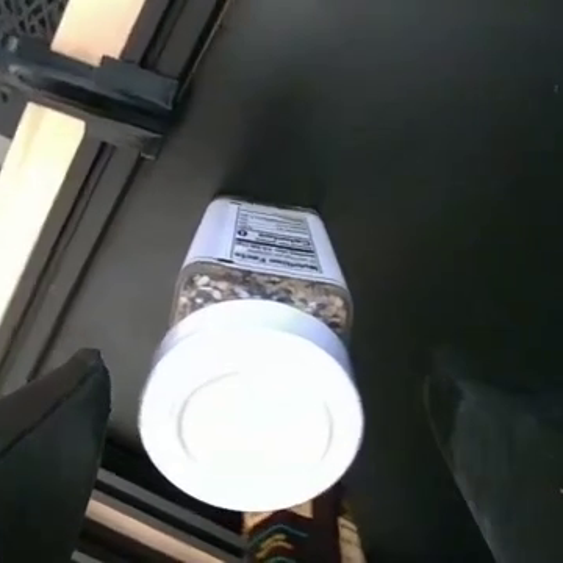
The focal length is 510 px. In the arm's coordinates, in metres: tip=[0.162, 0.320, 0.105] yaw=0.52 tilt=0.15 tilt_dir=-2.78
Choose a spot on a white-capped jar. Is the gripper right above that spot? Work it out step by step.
White-capped jar: at (255, 376)
Where the gripper would land: (267, 376)
Gap right in the picture ≈ -0.001 m
Gap up in the picture ≈ 0.009 m
Picture right, in the arm's axes = (cos(yaw), sin(yaw)) = (cos(0.52), sin(0.52)) = (0.868, 0.497)
Picture up, in the arm's axes = (-sin(yaw), cos(yaw)) = (-0.497, 0.868)
Move = gap right × picture right + gap up × picture up = -0.001 × (0.868, 0.497) + 0.009 × (-0.497, 0.868) = (-0.005, 0.007) m
Target = tip + move = (0.162, 0.320) + (-0.005, 0.007) = (0.157, 0.327) m
Distance to move = √((-0.005)² + 0.007²) = 0.009 m
Lined up (within 0.02 m)? 0.009 < 0.02, so yes
